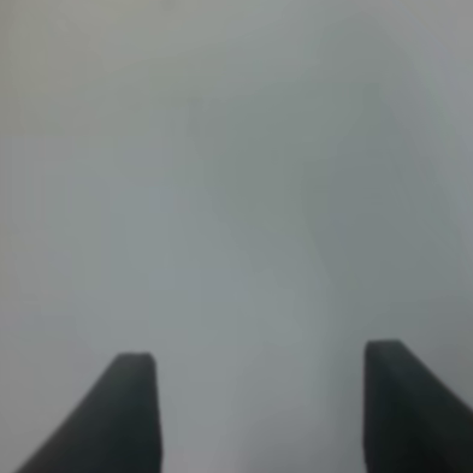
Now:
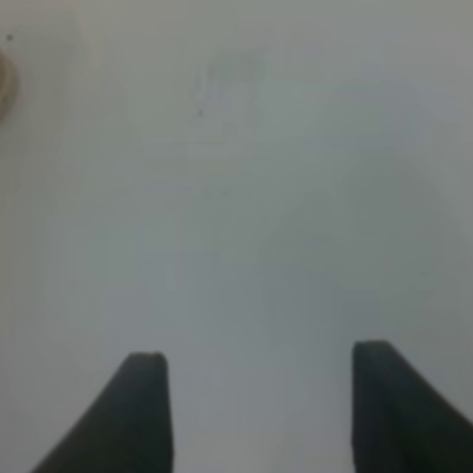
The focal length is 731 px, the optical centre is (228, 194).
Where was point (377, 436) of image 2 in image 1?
on the gripper
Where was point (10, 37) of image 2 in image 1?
out of view
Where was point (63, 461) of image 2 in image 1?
on the gripper
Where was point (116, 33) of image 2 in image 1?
out of view
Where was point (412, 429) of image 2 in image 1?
on the gripper
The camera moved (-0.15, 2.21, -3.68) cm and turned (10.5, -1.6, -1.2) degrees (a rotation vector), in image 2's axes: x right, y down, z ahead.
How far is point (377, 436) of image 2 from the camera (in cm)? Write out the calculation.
Match in image 1: it moves with the camera, so can't triangulate
Depth ≈ 10.1 cm
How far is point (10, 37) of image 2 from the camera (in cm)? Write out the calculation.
Match in image 1: out of view, so can't triangulate
Depth ≈ 55.9 cm
